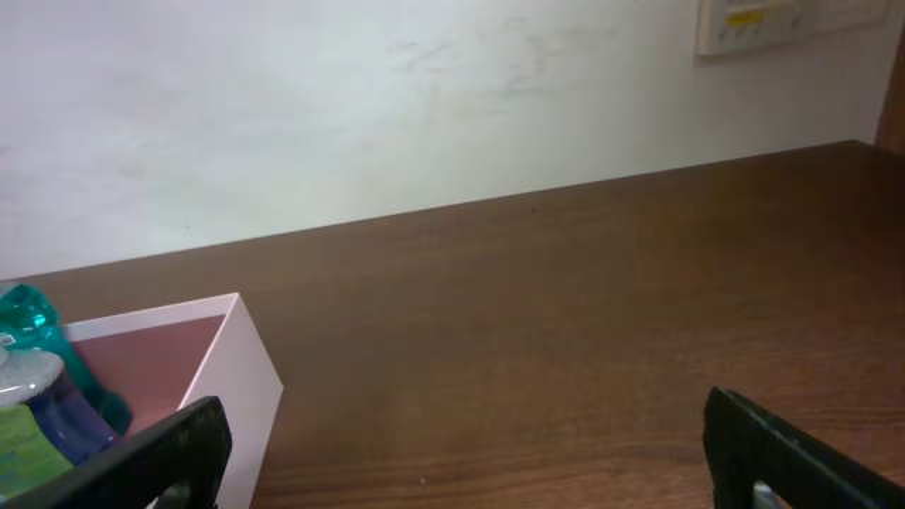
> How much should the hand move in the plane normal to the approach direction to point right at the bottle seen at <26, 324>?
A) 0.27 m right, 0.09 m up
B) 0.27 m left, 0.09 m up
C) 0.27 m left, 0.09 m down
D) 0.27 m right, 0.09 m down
C) 0.27 m left, 0.09 m down
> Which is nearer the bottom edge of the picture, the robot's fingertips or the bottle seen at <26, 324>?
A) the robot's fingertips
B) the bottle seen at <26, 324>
A) the robot's fingertips
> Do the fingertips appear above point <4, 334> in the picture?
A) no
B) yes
A) no
